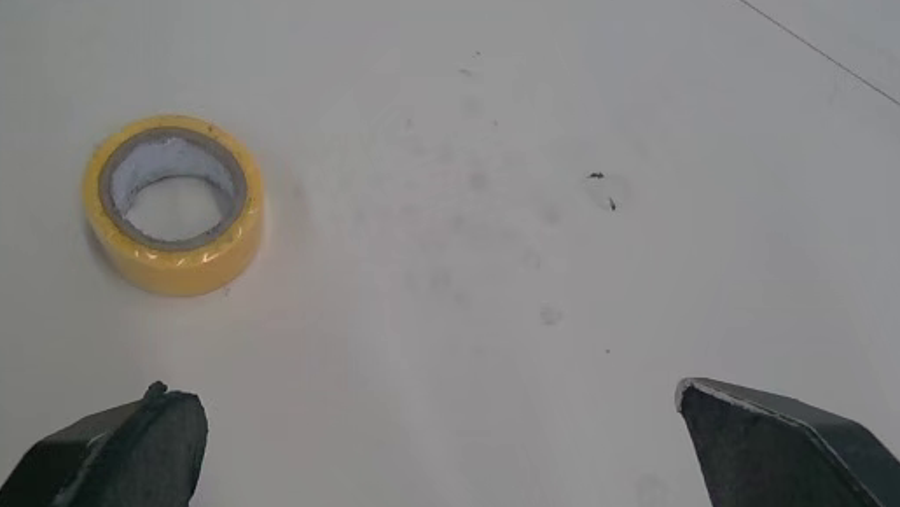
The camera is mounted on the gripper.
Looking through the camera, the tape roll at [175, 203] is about 8 inches away.
